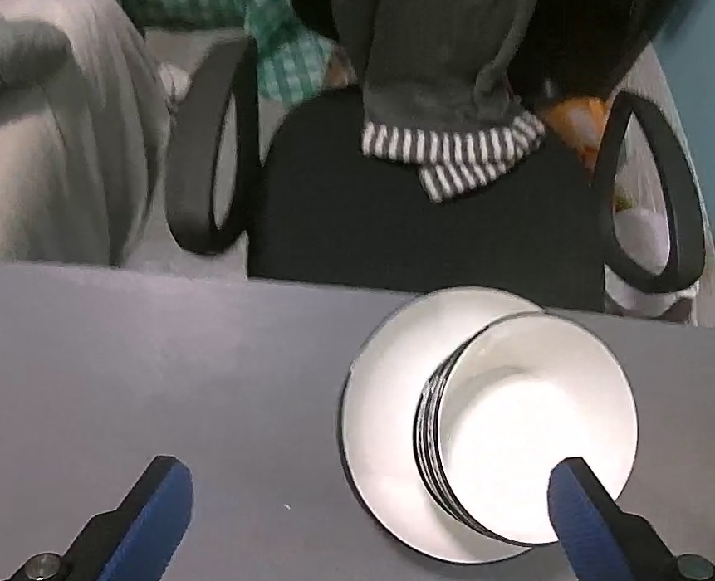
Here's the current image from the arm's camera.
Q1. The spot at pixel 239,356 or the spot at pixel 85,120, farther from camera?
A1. The spot at pixel 85,120 is more distant.

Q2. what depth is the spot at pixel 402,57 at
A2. It's roughly 61 cm from the lens.

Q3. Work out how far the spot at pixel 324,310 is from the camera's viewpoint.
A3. I'd estimate 34 cm.

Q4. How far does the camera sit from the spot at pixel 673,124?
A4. It's about 85 cm away.

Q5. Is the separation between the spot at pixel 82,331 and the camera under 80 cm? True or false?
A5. true

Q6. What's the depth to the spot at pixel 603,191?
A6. Roughly 65 cm.

